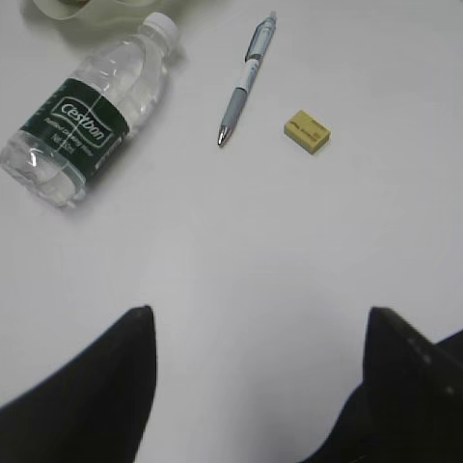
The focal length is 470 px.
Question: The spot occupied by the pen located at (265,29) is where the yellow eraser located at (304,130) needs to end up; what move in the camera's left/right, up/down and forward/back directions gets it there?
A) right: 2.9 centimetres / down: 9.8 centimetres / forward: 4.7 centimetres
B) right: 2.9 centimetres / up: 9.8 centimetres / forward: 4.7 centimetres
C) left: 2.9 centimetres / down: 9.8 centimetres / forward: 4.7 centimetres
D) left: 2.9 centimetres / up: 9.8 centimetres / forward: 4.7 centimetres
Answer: D

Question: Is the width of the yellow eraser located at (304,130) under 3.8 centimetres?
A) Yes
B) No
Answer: A

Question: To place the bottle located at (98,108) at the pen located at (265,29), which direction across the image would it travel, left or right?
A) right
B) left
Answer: A

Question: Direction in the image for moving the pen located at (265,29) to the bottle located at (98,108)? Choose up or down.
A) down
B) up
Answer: A

